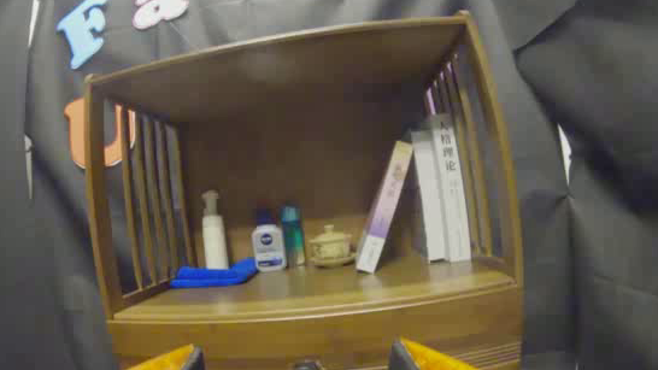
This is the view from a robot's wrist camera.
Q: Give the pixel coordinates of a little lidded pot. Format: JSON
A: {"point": [332, 245]}
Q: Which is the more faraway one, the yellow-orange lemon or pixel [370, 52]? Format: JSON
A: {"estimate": null}
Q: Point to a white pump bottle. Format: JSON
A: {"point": [213, 234]}
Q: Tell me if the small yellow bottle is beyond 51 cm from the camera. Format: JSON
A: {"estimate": null}
